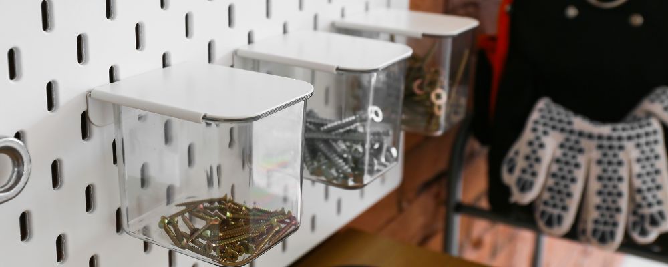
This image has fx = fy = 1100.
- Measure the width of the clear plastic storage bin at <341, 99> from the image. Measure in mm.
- 127 millimeters.
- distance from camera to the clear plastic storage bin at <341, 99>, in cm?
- 85.5 centimeters.
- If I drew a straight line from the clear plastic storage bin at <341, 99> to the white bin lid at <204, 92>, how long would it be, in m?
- 0.158 meters.
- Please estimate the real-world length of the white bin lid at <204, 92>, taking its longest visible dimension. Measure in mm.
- 143 millimeters.
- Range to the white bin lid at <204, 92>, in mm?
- 727 millimeters.
